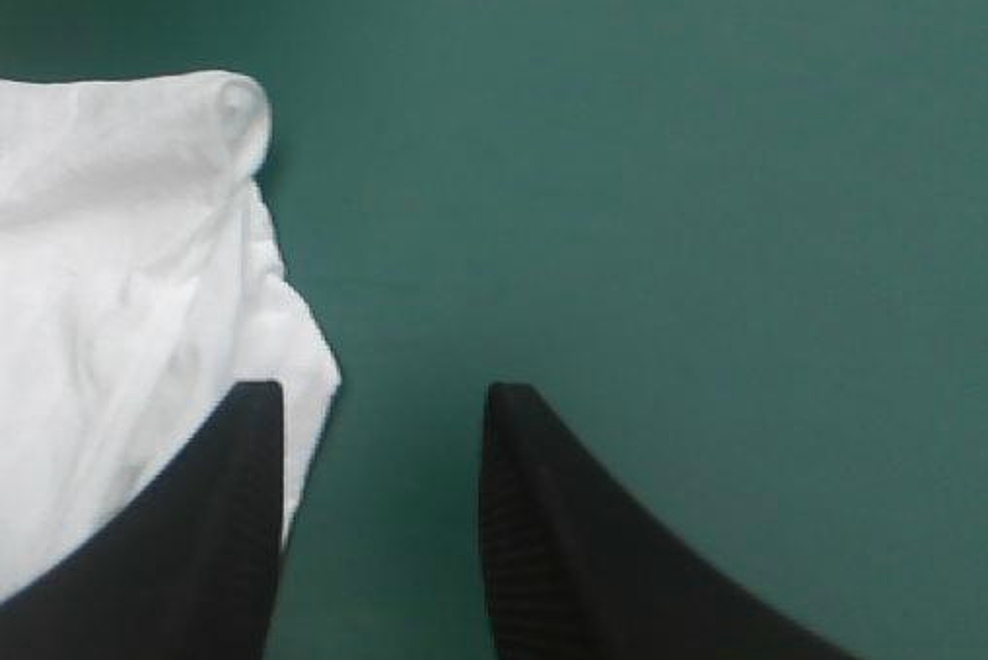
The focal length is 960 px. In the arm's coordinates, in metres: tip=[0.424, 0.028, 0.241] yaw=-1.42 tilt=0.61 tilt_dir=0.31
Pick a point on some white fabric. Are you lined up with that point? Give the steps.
White fabric: pixel (16, 283)
Spot straight below the gripper: (431, 441)
Offset right in the image ≈ -0.129 m
Offset up in the image ≈ 0.045 m
Image right, in the arm's axes = (cos(yaw), sin(yaw)) = (cos(-1.42), sin(-1.42)) = (0.150, -0.989)
Image up, in the arm's axes = (-sin(yaw), cos(yaw)) = (0.989, 0.150)
Move = offset right · image right + offset up · image up = -0.129 · (0.150, -0.989) + 0.045 · (0.989, 0.150) = (0.025, 0.134) m
Target = tip + move = (0.424, 0.028) + (0.025, 0.134) = (0.449, 0.162) m
Distance to move = √(0.025² + 0.134²) = 0.136 m
Lined up (within 0.02 m)? 0.136 ≥ 0.02, so no
